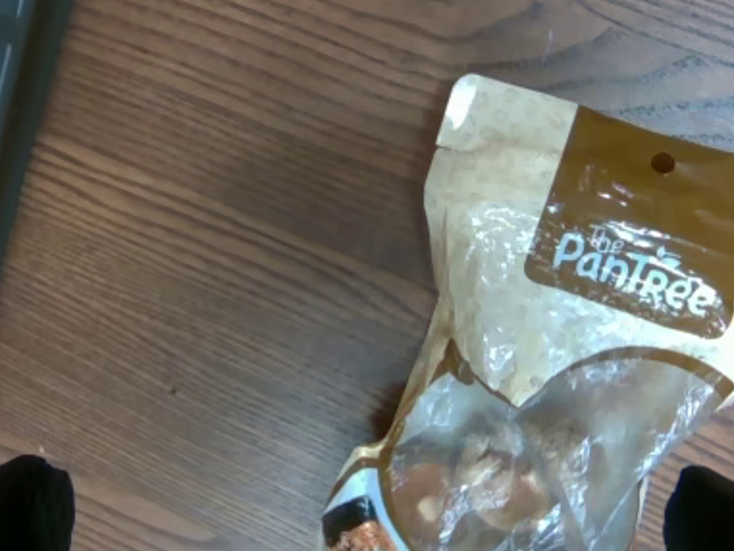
Prompt: I want to know how far the spot at pixel [467, 2] is from the camera. (Unit: mm) Format: JSON
Response: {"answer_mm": 245}

Prompt: Give the depth of the tan pouch at [590, 368] relative to the camera. (Unit: mm) Format: JSON
Response: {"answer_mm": 229}

Prompt: Distance between the tan pouch at [590, 368] and the spot at pixel [609, 523] please
(Unit: mm) Format: JSON
Response: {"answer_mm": 56}

Prompt: What's the depth of the spot at pixel [376, 103] in this frame? (Unit: mm) Format: JSON
Response: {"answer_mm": 259}

